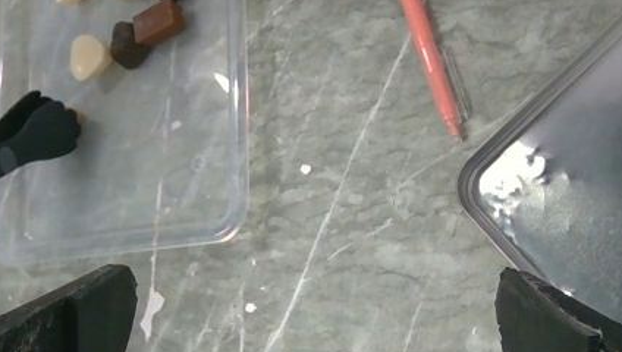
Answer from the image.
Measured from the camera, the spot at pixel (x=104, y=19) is 50.8 cm away.
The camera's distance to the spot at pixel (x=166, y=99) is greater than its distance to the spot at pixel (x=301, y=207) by 6.7 cm.
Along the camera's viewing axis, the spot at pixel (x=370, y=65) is 38.9 cm out.
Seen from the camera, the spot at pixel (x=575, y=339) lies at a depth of 9.7 cm.
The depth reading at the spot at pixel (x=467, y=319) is 33.7 cm.
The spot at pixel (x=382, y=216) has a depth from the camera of 37.0 cm.
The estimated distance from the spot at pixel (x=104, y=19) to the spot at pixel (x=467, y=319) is 35.8 cm.
